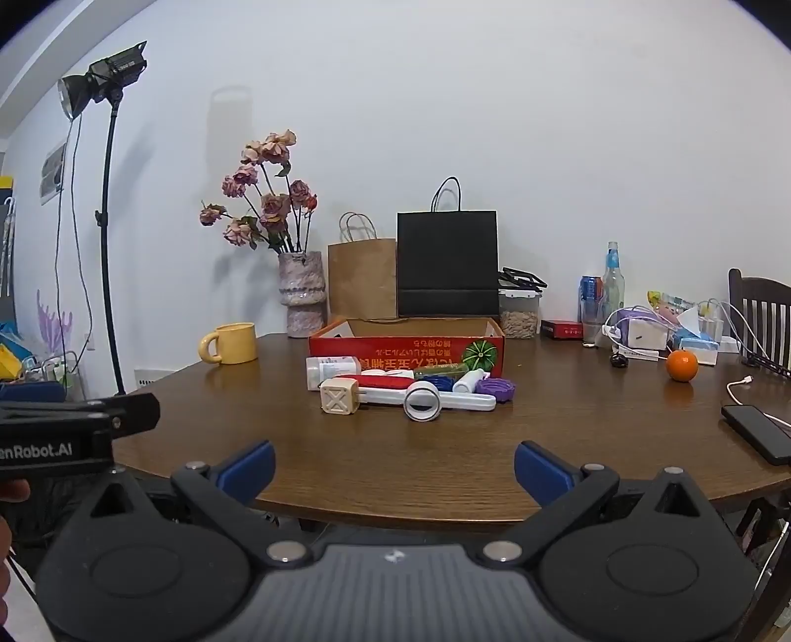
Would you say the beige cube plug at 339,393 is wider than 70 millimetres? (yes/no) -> No
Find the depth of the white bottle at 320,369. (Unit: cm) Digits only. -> 54.6
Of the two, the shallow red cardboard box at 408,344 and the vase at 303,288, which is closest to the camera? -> shallow red cardboard box
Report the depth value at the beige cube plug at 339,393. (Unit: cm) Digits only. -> 46.5
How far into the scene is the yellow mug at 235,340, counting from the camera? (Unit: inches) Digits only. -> 29.0
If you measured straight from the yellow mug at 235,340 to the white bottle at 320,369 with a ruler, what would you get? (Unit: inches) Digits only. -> 12.0
